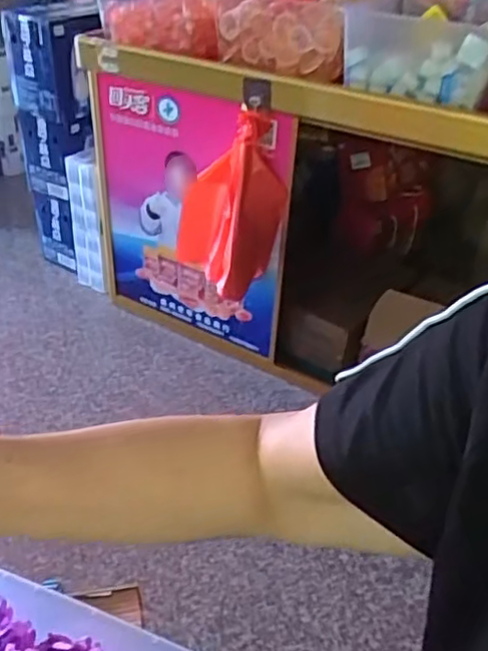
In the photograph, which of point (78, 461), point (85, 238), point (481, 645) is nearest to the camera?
point (481, 645)

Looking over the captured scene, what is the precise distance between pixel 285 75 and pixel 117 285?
2.847 ft

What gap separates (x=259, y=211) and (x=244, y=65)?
1.010ft

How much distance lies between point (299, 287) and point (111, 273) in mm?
617

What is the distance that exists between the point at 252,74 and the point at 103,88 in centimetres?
45.3

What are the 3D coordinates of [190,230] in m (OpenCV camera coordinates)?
(-0.127, -0.222, 1.541)

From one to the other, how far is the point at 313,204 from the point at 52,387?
968 mm

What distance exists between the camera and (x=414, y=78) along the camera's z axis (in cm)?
127.8

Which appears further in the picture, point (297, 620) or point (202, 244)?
point (202, 244)

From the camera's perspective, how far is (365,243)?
2221mm

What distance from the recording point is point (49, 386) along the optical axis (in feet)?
5.654

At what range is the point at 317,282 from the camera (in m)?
2.199

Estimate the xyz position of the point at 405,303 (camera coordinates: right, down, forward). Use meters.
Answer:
(0.376, -0.049, 1.562)

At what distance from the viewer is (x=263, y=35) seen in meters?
1.431

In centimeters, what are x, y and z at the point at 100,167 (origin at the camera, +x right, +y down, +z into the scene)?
(-39.8, -43.6, 180.7)

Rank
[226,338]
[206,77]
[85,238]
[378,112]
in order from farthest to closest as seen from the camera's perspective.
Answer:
[85,238], [226,338], [206,77], [378,112]

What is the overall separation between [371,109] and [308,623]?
3.180 ft

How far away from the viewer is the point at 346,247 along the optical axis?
218.7cm

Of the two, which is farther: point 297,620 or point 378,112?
point 378,112

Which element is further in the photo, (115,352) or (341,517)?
(115,352)

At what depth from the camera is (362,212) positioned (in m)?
2.160

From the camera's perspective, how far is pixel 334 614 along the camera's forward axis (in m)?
1.178

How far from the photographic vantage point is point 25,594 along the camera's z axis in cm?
74.2
